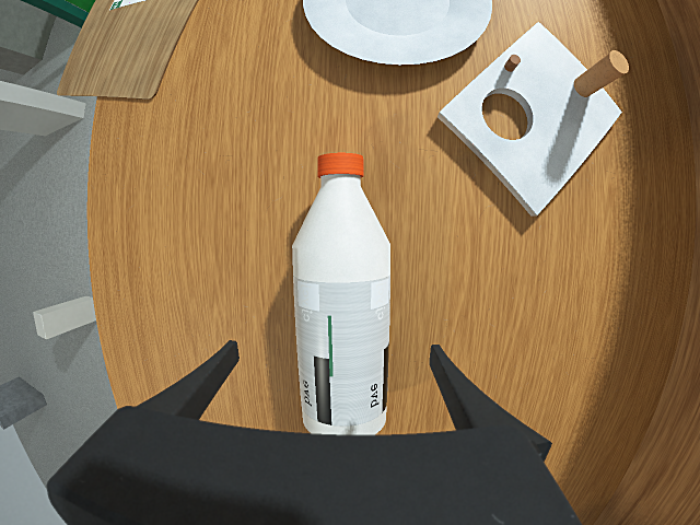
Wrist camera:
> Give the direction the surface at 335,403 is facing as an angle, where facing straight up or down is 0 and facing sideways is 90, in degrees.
About 0 deg.
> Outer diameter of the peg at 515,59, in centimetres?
About 0.9 cm.
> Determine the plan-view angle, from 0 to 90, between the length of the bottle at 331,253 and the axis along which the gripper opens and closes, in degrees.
About 89 deg.
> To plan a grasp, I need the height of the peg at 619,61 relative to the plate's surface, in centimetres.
About 5.6 cm.
